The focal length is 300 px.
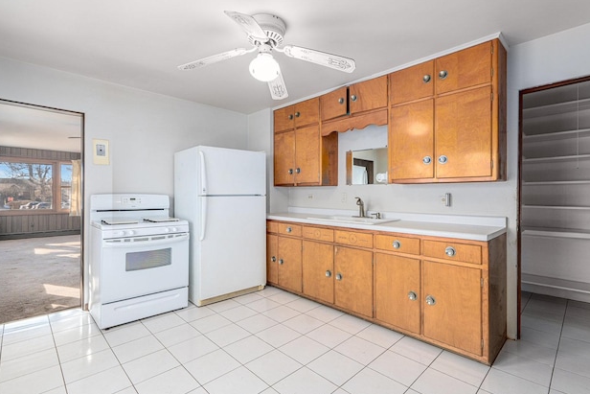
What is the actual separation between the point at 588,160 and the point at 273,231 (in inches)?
140

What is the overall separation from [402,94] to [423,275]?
161 centimetres

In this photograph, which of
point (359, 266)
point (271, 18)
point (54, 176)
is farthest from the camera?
point (54, 176)

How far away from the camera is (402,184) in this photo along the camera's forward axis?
307 cm

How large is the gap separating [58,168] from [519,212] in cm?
894

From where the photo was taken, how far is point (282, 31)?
212 centimetres

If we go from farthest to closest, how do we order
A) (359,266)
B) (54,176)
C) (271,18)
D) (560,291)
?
(54,176) > (560,291) > (359,266) > (271,18)

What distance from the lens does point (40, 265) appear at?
16.0ft

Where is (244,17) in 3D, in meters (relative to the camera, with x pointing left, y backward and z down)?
(0.27, -1.59, -0.94)

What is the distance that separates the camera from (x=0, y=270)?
177 inches

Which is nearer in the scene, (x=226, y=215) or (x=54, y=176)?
(x=226, y=215)

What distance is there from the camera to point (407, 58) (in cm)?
267

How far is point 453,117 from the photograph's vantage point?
2.42 m

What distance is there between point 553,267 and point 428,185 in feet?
6.16

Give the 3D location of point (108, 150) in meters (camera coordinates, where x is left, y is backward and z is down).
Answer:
(1.99, -3.21, -0.49)

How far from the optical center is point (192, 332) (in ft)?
8.51

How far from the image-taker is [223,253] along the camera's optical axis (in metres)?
3.33

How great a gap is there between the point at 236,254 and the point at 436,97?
2.56 metres

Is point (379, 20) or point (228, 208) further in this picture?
point (228, 208)

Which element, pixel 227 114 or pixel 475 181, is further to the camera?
pixel 227 114

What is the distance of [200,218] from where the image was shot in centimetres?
315

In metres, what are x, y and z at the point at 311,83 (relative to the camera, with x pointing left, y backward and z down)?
(-0.18, -3.28, -1.23)

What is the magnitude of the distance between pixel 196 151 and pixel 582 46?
3.34 meters
